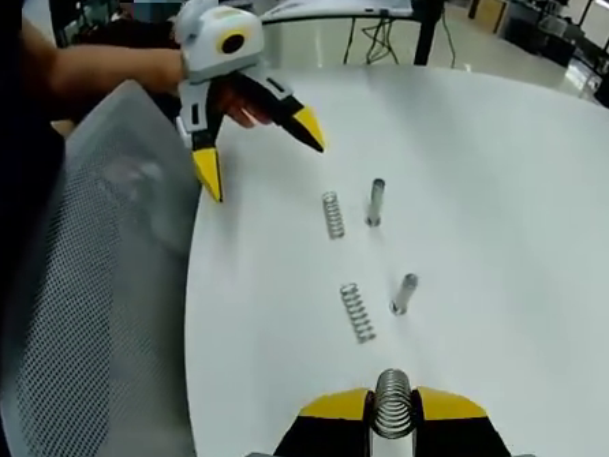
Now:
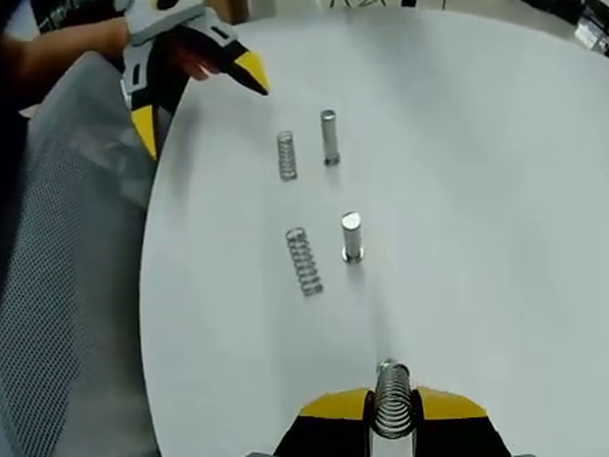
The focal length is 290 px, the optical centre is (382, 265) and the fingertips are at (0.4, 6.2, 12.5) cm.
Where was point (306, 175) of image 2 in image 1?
[352, 234]
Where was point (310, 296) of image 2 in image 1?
[365, 342]
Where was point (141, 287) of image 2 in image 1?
[187, 328]
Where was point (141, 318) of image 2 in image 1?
[185, 357]
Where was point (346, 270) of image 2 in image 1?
[394, 321]
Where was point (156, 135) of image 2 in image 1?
[219, 179]
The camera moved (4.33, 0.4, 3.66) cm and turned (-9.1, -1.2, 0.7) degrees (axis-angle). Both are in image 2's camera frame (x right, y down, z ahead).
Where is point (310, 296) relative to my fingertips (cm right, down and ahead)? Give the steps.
Same point in image 1: (365, 342)
Lens distortion: small
Without the rotation = (365, 342) rotated by (9.1, 1.2, -0.7) degrees = (372, 294)
Parallax in x = 372 - 310 = 62 px
Pixels from centre = 372 - 382 = -10 px
Depth = (focal length * move right - pixels from centre * move ahead) / parallax = (290 * 4.33 - (-10) * 3.66) / 62 = (1255.7 - (-36.6)) / 62 = 1292.3 / 62 = 20.8 cm
Right of the camera = (x - centre x) * depth / focal length = (310 - 382) * 20.8 / 290 = -5.2 cm
Down from the camera = (y - centre y) * depth / focal length = (296 - 265) * 20.8 / 290 = 2.2 cm
From the fingertips = (right, down, depth) - fingertips = (-5.2, 2.2, 20.8) - (0.4, 6.2, 12.5) = (-5.6, -4.0, 8.3) cm
Between the fingers? no
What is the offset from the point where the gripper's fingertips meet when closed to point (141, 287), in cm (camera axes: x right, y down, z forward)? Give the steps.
Same point in image 1: (187, 328)
Lens distortion: too large to triangulate
Depth by eye ~ 19.7 cm
Right of the camera ~ -22.1 cm
Down from the camera ~ 2.0 cm
From the fingertips = (right, down, depth) - fingertips = (-22.1, 2.0, 19.7) - (0.4, 6.2, 12.5) = (-22.5, -4.2, 7.2) cm
Between the fingers? no
